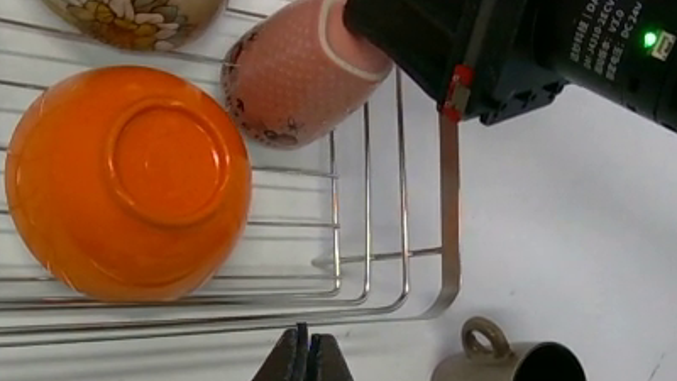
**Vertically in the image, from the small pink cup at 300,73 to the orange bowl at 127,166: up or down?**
down

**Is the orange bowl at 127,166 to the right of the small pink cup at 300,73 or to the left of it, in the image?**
left

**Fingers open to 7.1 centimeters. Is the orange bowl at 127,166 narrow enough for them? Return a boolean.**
false

